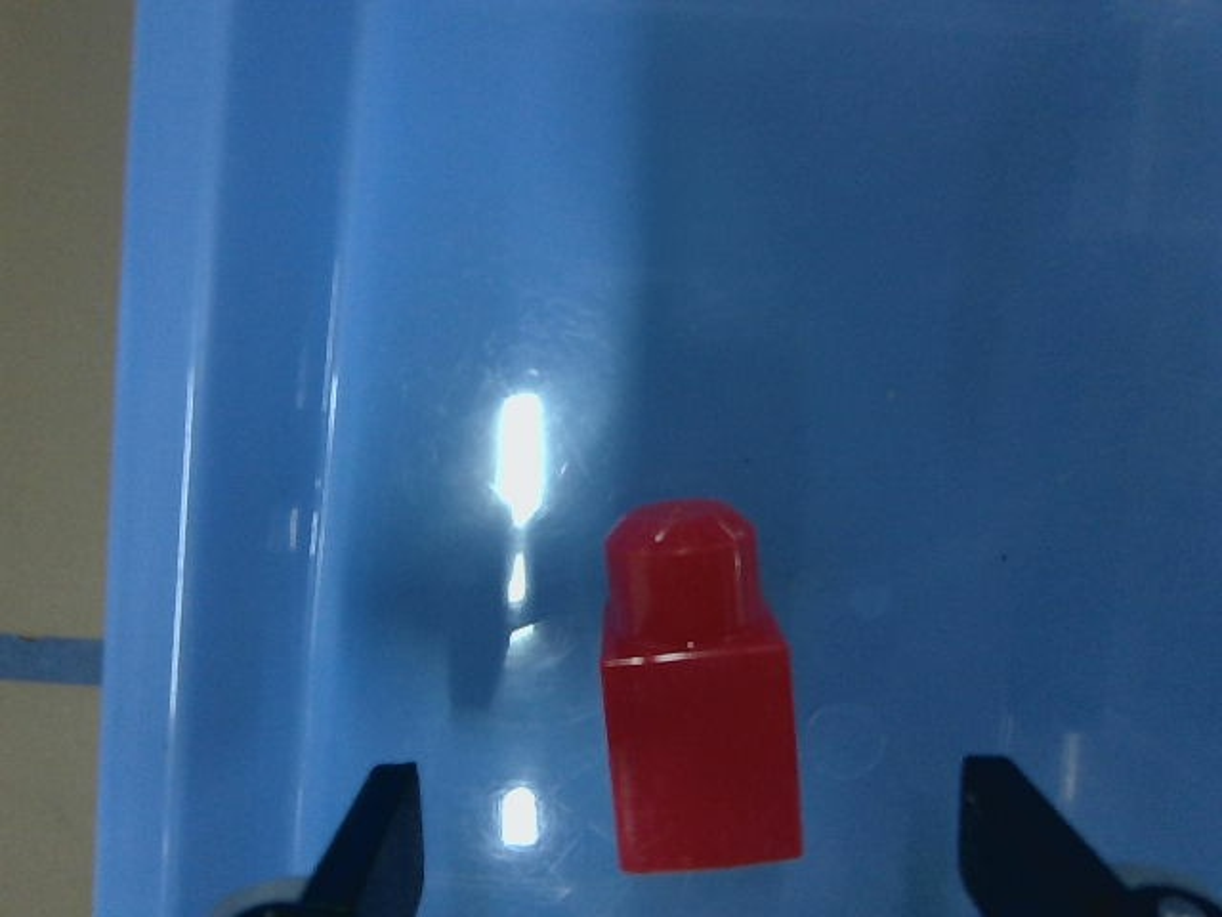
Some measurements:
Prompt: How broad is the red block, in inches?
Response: 1.2

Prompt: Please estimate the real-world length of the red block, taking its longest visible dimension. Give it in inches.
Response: 2.4

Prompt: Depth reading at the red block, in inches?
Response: 5.7

